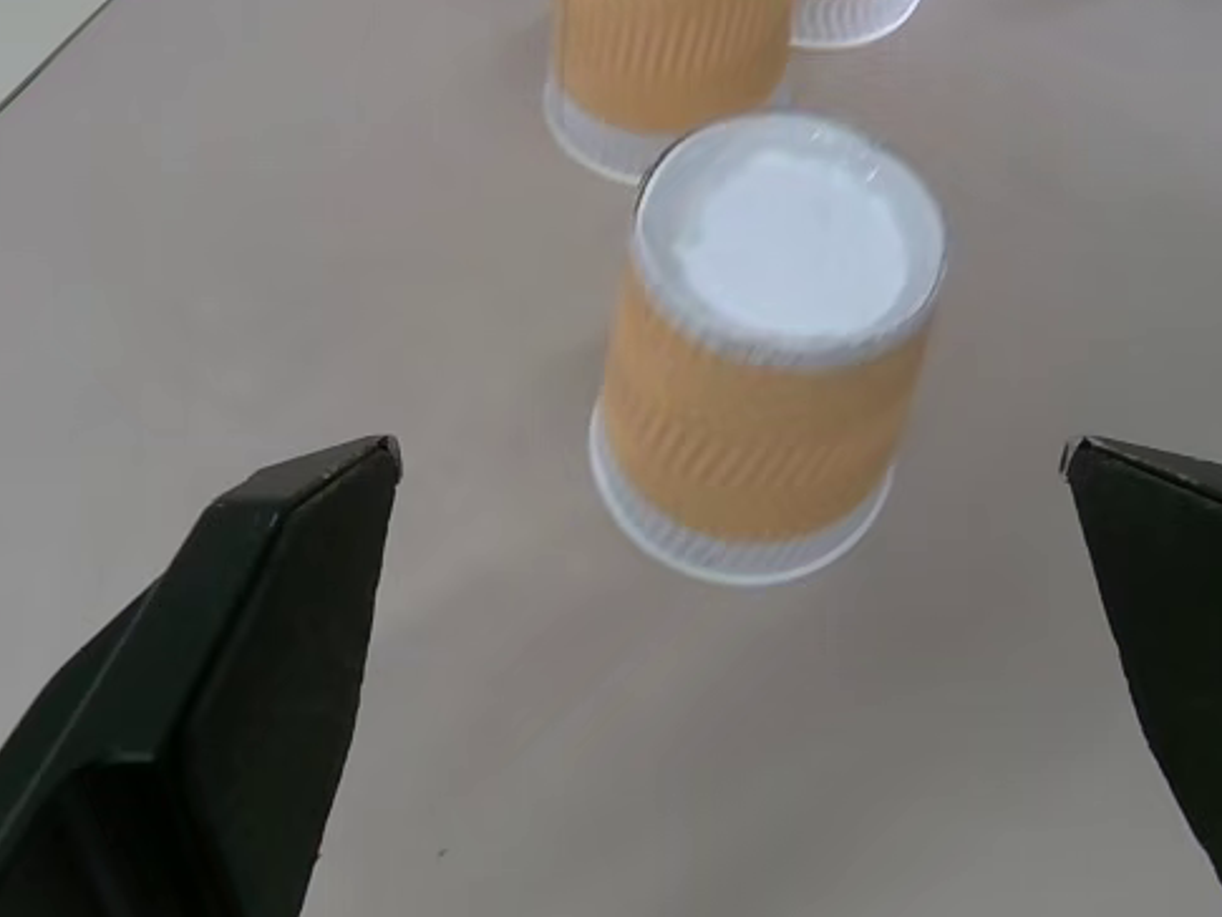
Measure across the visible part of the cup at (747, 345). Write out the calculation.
Real span: about 5.5 cm
Endpoints: (616, 317), (916, 381)
Span in the image = sqrt((916 - 616)^2 + (381 - 317)^2) = 307 px
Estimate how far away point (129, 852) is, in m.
0.059
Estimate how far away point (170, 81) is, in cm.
29.1
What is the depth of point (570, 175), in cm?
27.3
